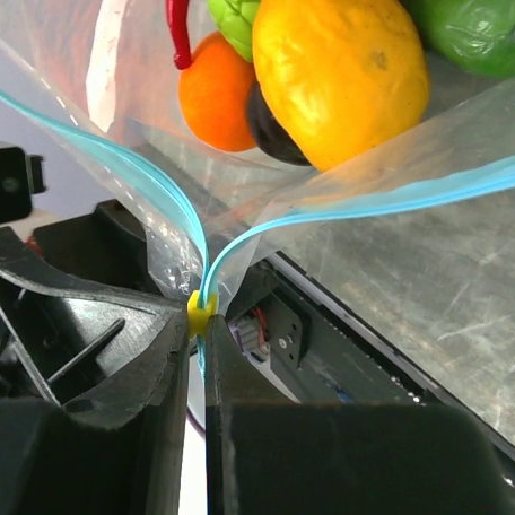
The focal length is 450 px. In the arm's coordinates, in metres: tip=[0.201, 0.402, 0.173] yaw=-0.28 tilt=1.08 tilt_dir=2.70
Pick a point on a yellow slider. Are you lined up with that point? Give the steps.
Yellow slider: pixel (201, 311)
Going straight down, the gripper lands at: (503, 201)
Offset right in the image ≈ -0.001 m
Offset up in the image ≈ 0.004 m
Image right, in the arm's axes = (cos(yaw), sin(yaw)) = (cos(-0.28), sin(-0.28)) = (0.961, -0.276)
Image up, in the arm's axes = (-sin(yaw), cos(yaw)) = (0.276, 0.961)
Move = offset right * image right + offset up * image up = -0.001 * (0.961, -0.276) + 0.004 * (0.276, 0.961) = (0.000, 0.004) m
Target = tip + move = (0.201, 0.402) + (0.000, 0.004) = (0.201, 0.406) m
Distance to move = sqrt(0.000^2 + 0.004^2) = 0.004 m
Lined up (within 0.02 m)? 0.004 < 0.02, so yes
